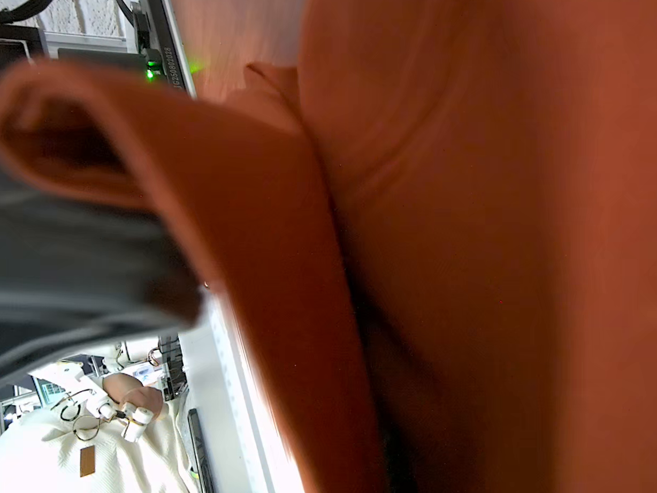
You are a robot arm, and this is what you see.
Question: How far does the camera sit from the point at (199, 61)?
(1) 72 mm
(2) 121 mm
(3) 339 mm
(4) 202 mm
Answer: (4)

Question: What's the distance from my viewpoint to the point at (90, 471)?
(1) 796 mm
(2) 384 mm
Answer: (1)

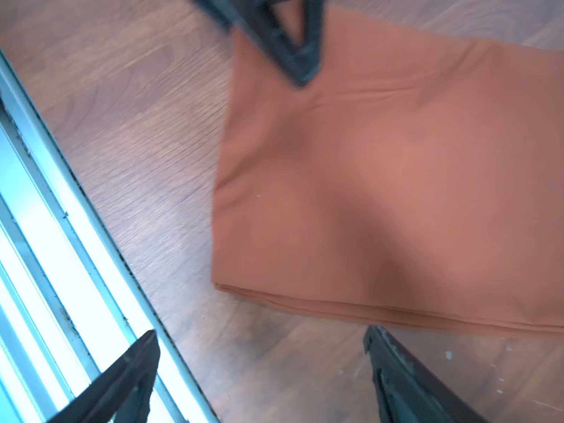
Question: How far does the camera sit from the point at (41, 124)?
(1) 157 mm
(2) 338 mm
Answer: (1)

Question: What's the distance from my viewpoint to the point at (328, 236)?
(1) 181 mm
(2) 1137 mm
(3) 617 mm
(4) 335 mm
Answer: (1)

